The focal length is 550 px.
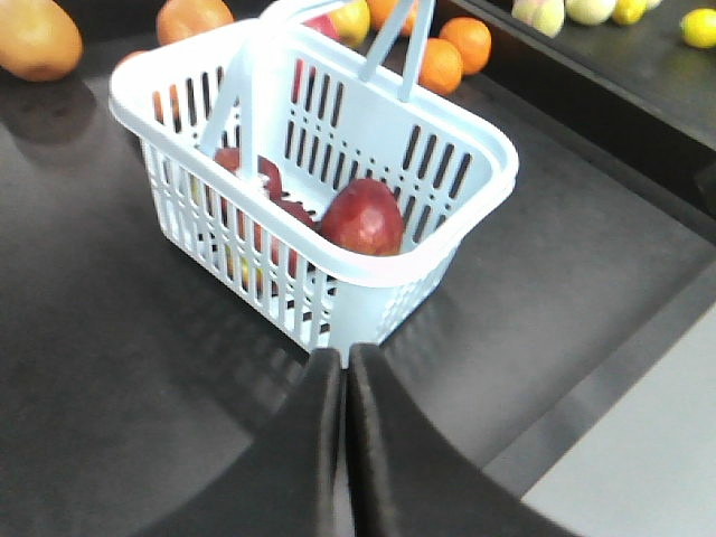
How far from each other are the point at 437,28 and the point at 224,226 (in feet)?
1.94

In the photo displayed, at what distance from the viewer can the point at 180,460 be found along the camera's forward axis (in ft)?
1.20

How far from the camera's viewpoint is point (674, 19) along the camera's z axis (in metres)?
1.07

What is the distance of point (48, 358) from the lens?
0.40 metres

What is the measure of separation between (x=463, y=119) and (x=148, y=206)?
0.992 ft

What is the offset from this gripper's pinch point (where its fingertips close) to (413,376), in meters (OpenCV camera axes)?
(0.052, 0.071, 0.316)

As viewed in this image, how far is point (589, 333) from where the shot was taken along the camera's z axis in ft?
1.61

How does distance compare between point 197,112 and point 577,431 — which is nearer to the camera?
point 577,431

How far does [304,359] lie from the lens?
0.43 meters

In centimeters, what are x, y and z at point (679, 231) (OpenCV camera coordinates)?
(36.6, -2.0, 61.5)

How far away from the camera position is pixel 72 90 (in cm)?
64.3

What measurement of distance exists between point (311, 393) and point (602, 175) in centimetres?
67.0

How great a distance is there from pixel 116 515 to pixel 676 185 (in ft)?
2.17

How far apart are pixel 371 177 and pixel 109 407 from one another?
28.6cm

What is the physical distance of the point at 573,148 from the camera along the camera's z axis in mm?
707

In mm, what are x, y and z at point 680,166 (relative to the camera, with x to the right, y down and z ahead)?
(388, -96, 649)

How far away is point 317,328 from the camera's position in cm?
39.6

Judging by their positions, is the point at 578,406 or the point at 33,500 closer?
the point at 33,500

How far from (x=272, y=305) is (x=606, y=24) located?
90.7 cm

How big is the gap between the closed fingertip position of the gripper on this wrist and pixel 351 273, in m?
0.19

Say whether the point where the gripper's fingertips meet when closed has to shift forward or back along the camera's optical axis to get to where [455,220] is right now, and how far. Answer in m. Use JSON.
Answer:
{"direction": "forward", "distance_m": 0.216}

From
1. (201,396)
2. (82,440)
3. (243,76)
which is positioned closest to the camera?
(243,76)

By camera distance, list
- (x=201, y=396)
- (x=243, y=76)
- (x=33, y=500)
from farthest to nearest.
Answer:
(x=201, y=396) > (x=33, y=500) > (x=243, y=76)

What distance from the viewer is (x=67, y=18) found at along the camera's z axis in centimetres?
61.9

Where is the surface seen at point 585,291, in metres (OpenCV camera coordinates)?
(0.227, 0.041, 0.529)

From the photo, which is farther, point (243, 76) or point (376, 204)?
point (376, 204)

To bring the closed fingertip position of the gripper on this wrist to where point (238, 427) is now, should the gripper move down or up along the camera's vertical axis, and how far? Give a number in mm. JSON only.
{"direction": "down", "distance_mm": 95}
